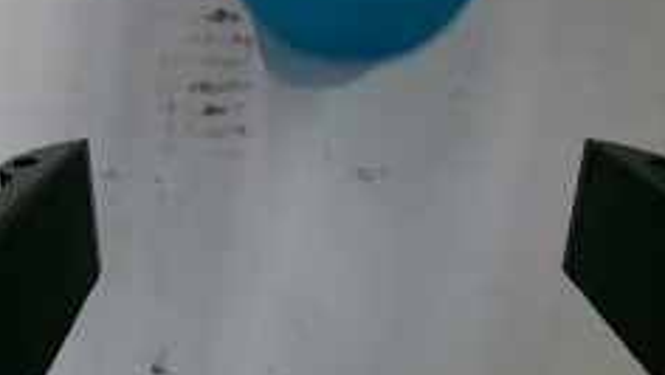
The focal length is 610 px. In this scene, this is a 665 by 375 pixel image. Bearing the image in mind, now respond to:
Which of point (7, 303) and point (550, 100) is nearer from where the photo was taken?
point (7, 303)

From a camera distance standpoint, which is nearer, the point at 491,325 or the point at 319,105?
the point at 319,105

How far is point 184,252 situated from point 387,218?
0.103 metres

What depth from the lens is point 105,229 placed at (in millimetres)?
298

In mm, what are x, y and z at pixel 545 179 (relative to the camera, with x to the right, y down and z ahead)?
(105, -5, 314)

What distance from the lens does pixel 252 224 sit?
11.96 inches

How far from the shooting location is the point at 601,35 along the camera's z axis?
0.306 m

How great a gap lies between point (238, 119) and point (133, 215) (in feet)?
0.232

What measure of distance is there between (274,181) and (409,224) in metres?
0.071

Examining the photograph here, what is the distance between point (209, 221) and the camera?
30.2cm

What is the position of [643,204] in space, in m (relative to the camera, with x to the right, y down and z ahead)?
(0.044, 0.002, 0.091)

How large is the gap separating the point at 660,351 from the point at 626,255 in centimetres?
1.4

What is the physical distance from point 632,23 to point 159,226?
25.2 cm

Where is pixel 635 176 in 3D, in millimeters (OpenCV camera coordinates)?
(44, -2, 93)

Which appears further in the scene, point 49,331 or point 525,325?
point 525,325

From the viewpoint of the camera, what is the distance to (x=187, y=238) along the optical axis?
0.302 meters

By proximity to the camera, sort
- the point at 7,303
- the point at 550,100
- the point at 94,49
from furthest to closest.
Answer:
the point at 550,100, the point at 94,49, the point at 7,303

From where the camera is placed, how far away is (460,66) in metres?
0.302

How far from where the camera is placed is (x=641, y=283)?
3.62 inches

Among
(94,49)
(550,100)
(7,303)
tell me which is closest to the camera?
(7,303)

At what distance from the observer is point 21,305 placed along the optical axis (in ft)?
0.251

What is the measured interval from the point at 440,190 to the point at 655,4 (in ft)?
0.450

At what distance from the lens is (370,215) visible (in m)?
0.309
